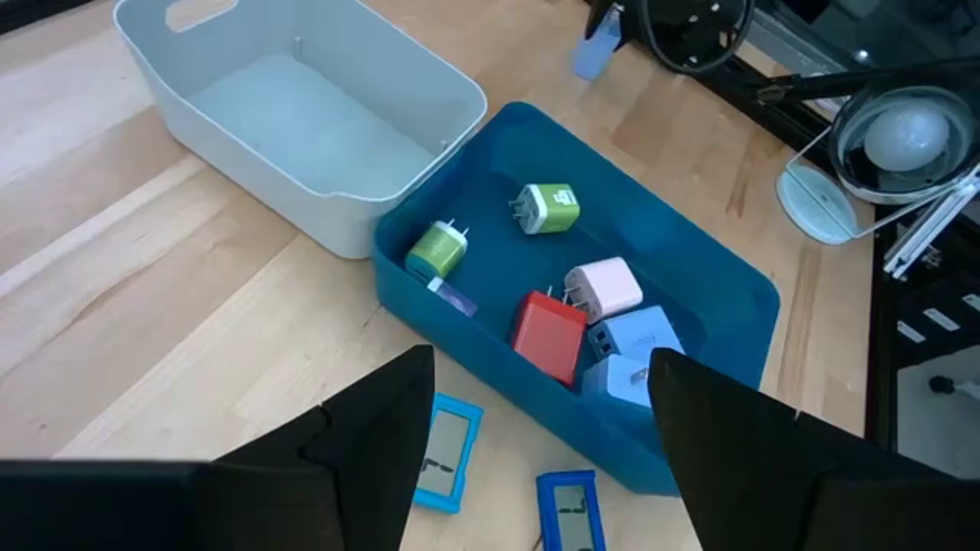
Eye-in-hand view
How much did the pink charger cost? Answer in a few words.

Can't tell from the photo.

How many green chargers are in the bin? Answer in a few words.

Two green chargers.

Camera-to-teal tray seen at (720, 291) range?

402 millimetres

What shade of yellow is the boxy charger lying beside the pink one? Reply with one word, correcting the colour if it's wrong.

Red

